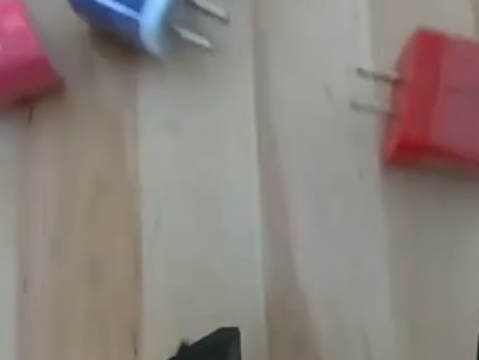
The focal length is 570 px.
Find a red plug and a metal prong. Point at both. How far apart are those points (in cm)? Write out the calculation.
Red plug: pixel (472, 109), depth ≈ 19.5 cm
Metal prong: pixel (196, 0), depth ≈ 20.8 cm
Difference across the image ≈ 10.7 cm
Depth difference = 20.8 − 19.5 = 1.3 cm
Straight-line distance = √(difference across the image² + depth difference²) = √(10.7² + 1.3²) = 10.8 cm
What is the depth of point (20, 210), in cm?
19.8
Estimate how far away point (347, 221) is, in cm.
21.2
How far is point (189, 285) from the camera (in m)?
0.203
